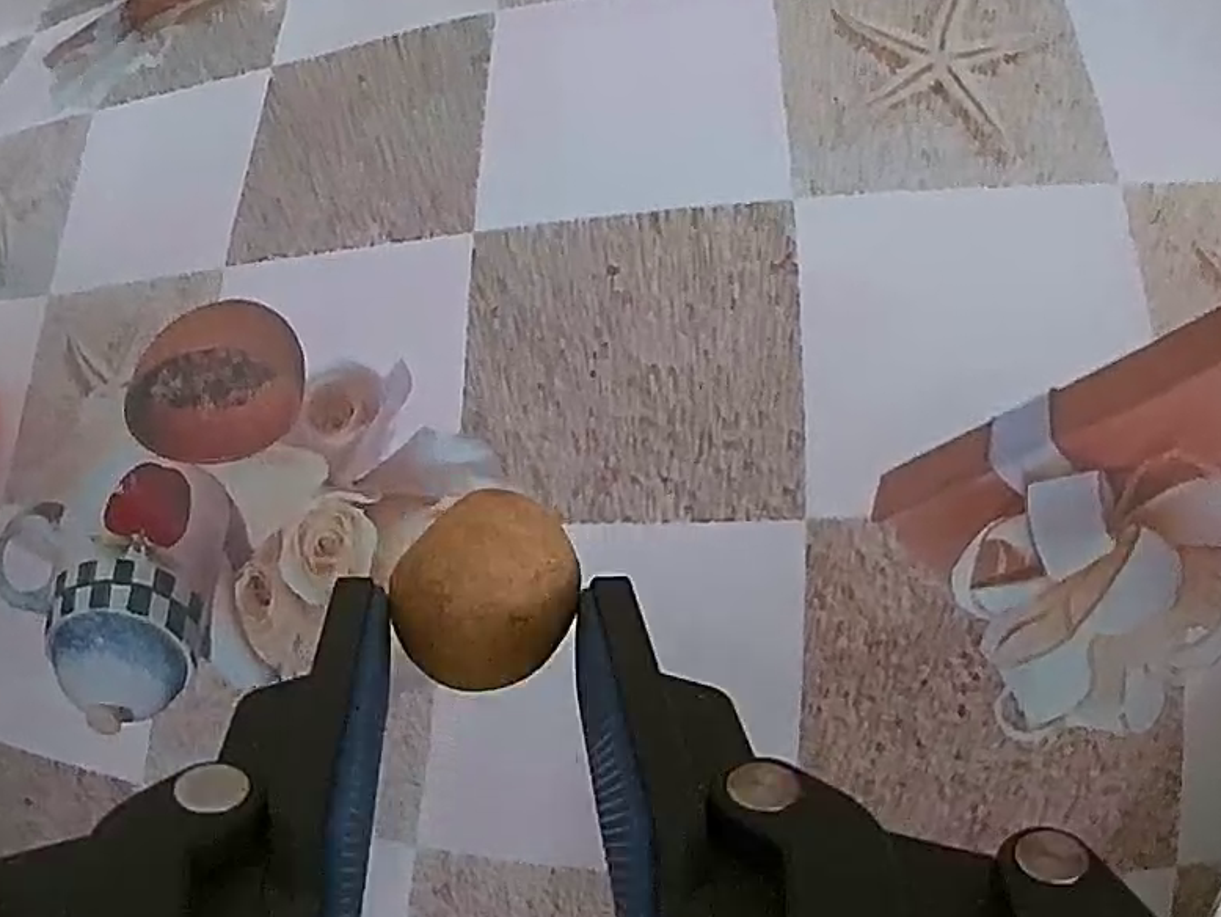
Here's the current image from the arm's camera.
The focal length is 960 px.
What distance separates the small round brown fruit at (488, 581) from the camera? A rough figure will do. Tell me briefly. The camera is 5 inches from the small round brown fruit at (488, 581).
I need the width of the small round brown fruit at (488, 581). A rough figure will do. Tell me briefly. Best guess: 1 inch.
